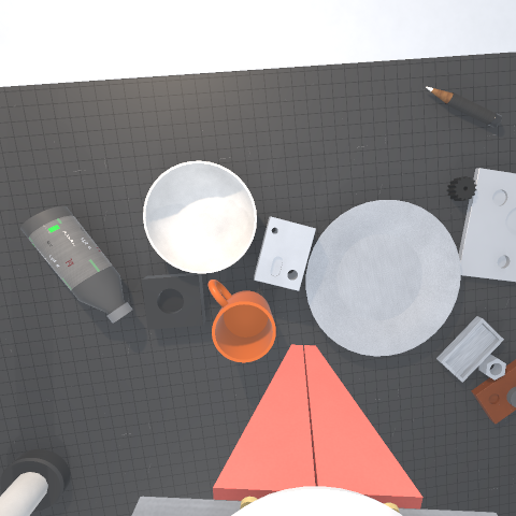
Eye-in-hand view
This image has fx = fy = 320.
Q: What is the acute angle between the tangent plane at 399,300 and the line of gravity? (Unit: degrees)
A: 90
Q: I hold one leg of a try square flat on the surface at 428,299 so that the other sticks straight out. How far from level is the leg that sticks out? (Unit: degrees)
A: 70
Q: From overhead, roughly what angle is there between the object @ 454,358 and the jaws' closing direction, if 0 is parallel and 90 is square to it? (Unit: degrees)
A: 49
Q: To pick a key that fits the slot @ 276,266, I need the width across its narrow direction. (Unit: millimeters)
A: 13
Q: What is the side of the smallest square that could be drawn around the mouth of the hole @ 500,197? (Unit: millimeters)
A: 24
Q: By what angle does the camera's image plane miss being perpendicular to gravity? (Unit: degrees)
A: 8
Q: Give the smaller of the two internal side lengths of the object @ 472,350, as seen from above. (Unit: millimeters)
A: 43
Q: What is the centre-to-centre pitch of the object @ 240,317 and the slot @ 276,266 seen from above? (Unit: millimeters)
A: 92
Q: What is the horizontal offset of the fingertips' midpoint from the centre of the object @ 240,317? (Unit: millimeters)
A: 86
